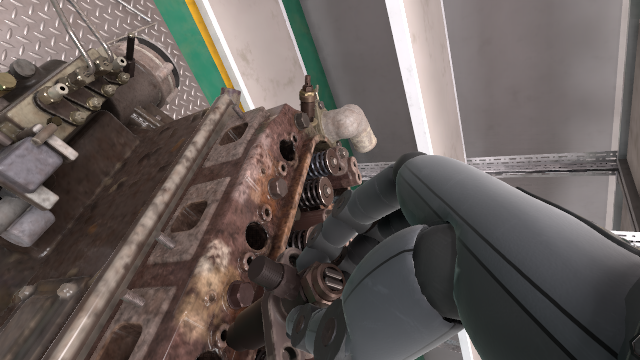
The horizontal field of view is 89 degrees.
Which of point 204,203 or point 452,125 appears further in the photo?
point 452,125

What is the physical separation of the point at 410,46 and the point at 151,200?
0.700 meters

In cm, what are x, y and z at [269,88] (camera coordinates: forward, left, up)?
(125.0, 19.2, 34.8)

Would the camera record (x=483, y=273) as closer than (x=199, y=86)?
Yes

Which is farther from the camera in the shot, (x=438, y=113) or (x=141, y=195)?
(x=438, y=113)

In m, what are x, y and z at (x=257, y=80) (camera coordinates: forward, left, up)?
(1.200, 0.228, 0.363)

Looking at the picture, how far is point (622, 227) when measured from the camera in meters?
1.103

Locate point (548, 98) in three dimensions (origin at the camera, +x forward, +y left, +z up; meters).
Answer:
(1.242, -0.864, 0.308)

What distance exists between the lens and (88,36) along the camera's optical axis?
0.799m

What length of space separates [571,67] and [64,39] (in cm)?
152.8

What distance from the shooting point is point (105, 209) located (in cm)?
40.2

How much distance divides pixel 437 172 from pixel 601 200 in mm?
1699

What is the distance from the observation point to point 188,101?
101.6 cm

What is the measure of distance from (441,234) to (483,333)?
0.084 ft

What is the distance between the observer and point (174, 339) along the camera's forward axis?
226 millimetres

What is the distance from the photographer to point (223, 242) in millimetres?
282

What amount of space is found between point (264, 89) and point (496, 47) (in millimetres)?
880

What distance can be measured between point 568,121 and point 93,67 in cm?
150.0

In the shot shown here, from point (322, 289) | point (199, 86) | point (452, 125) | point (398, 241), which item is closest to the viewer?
point (398, 241)

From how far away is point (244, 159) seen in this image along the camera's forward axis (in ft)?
1.134

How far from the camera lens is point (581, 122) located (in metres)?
1.237

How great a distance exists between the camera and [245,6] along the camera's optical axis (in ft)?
3.800

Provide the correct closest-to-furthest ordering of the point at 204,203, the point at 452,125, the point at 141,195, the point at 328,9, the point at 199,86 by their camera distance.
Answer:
the point at 204,203, the point at 141,195, the point at 199,86, the point at 452,125, the point at 328,9
